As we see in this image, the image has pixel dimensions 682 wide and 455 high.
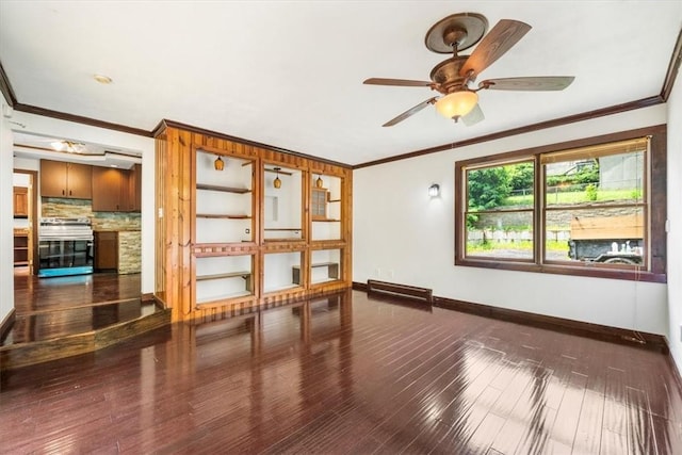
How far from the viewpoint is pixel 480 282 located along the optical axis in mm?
4539

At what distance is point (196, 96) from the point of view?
10.2 feet

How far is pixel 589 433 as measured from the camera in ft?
5.93

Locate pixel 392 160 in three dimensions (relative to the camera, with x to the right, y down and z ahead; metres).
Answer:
(1.02, -1.32, 5.71)

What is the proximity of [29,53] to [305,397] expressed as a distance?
3.52 meters

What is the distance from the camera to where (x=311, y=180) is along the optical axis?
5660mm

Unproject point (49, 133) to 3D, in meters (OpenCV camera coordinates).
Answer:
(-3.54, -1.14, 3.52)

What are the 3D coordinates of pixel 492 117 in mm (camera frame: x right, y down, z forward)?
(1953, -1412, 3725)

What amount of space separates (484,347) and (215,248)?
376 centimetres

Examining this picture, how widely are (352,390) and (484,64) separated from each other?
2.48m

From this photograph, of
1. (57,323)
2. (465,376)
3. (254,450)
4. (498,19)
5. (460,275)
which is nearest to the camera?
(254,450)

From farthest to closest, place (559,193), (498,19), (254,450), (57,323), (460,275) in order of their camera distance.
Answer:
(460,275) → (559,193) → (57,323) → (498,19) → (254,450)

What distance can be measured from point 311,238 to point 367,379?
138 inches

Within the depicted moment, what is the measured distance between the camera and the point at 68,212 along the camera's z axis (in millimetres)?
6500

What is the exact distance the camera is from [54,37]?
2.14m

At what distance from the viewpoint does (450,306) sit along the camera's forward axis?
4.81 m

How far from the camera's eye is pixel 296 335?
3.48 m

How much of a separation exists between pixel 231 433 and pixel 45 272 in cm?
669

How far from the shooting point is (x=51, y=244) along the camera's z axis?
5.88 m

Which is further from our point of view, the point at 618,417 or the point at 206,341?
the point at 206,341

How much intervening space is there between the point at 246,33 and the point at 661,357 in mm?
4732

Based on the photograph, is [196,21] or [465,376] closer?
[196,21]

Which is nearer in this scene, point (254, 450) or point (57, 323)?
point (254, 450)
